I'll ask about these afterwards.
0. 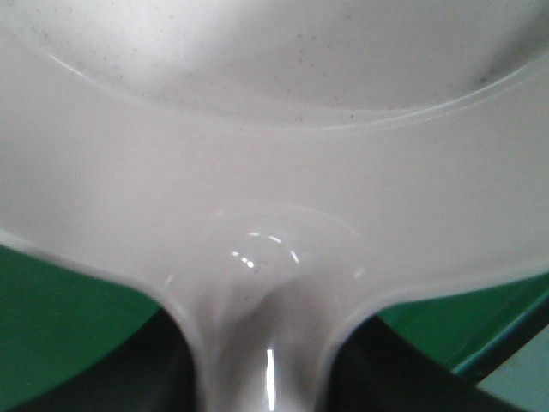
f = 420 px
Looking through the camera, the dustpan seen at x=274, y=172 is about 11.7 cm away.
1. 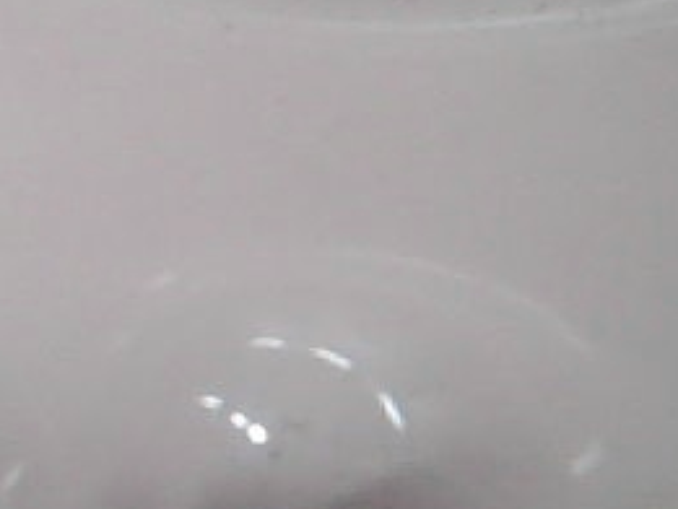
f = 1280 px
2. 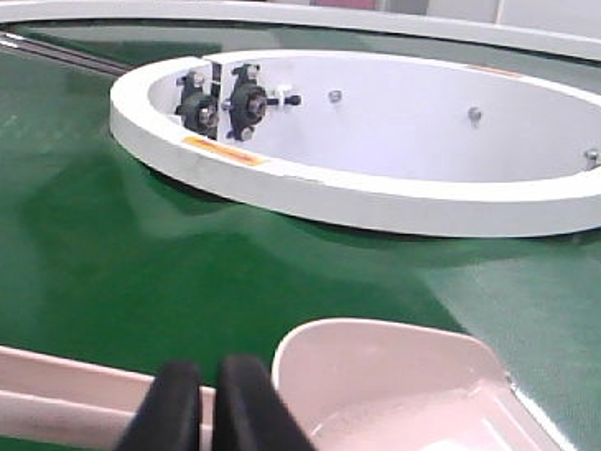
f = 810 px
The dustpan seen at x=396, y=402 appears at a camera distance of 43.1 cm.
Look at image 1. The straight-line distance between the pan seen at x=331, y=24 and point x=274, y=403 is 3.9 cm.
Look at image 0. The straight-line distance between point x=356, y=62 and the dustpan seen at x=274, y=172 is 3.8 cm.
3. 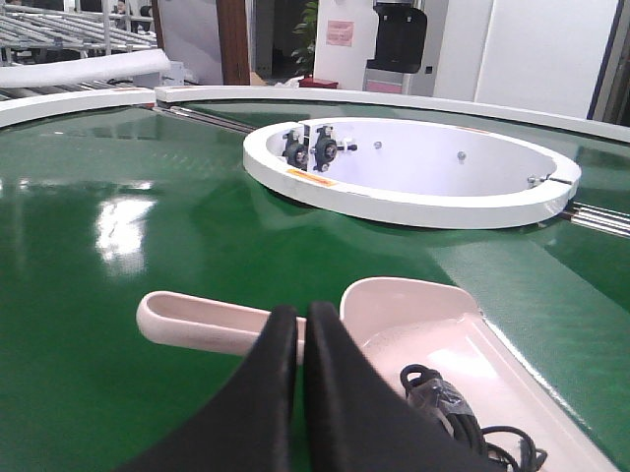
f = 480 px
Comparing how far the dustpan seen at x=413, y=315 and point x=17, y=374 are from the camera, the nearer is point x=17, y=374.
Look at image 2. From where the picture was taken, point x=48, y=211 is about 62.0 cm away.
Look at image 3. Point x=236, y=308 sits 28.7 cm from the camera.
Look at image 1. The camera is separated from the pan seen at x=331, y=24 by 12.4 cm.
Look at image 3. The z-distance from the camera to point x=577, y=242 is 63.8 cm.
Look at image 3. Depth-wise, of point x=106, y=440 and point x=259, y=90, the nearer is point x=106, y=440.
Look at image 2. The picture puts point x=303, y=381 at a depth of 38.7 cm.
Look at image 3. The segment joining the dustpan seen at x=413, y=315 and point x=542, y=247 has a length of 28.3 cm.
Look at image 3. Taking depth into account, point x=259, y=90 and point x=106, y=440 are 140.2 cm apart.
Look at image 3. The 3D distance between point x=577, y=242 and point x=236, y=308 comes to 53.0 cm.
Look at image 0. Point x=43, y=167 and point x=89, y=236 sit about 2.0 cm from each other.
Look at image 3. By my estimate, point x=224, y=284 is 47.2 cm from the camera.
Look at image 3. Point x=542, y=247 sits 61.3 cm from the camera.
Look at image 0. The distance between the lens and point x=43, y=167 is 10.1 cm.
